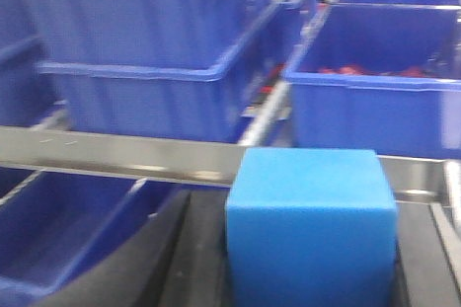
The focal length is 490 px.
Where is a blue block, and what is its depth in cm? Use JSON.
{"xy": [314, 238], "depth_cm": 9.6}
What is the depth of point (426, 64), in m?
1.174
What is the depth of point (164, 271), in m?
0.088
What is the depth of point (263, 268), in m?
0.100
